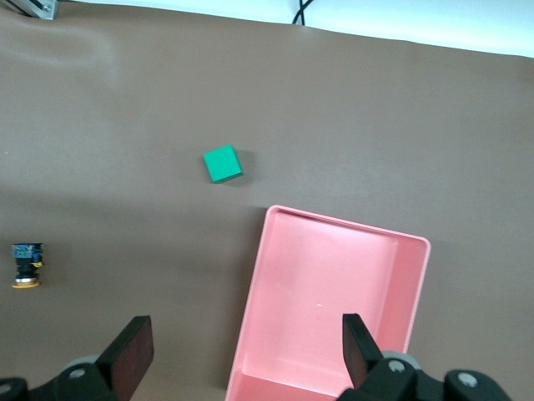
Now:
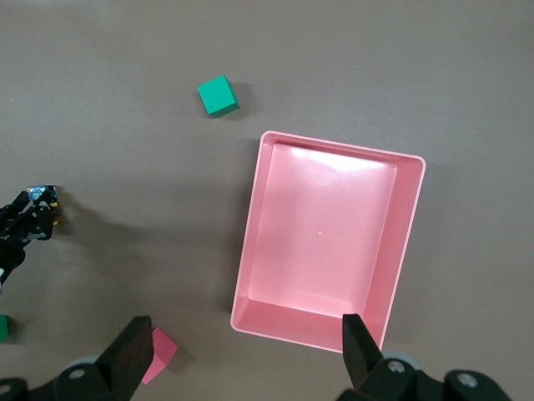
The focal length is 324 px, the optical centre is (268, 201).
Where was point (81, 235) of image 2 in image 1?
[64, 298]
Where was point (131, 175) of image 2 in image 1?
[126, 236]
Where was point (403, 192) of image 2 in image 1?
[406, 269]
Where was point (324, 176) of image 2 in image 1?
[326, 247]
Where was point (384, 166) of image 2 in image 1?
[385, 240]
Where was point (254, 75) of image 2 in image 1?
[259, 145]
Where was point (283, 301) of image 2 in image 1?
[279, 376]
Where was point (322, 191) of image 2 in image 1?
[323, 262]
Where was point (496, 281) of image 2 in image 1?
[497, 360]
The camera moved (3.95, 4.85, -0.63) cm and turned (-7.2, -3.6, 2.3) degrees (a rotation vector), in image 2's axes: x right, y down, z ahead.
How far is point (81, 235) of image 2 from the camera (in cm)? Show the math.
Match in image 1: (64, 298)
Lens distortion: small
Without the rotation = (64, 298) rotated by (7.2, 3.6, -2.3) degrees = (100, 260)
Shift in y = 260 - 235 = 25 px
Pixels from centre = 260 - 201 = 59 px
Depth = (focal length * move down - pixels from centre * move ahead) / shift = (324 * 4.85 - 59 * (-0.63)) / 25 = (1571.4 - (-37.17)) / 25 = 1608.57 / 25 = 64.3 cm
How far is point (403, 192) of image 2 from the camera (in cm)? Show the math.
Match in image 1: (406, 269)
Lens distortion: small
Without the rotation = (406, 269) rotated by (7.2, 3.6, -2.3) degrees = (430, 223)
Shift in y = 223 - 192 = 31 px
Pixels from centre = 223 - 201 = 22 px
Depth = (focal length * move down - pixels from centre * move ahead) / shift = (324 * 4.85 - 22 * (-0.63)) / 31 = (1571.4 - (-13.86)) / 31 = 1585.26 / 31 = 51.1 cm
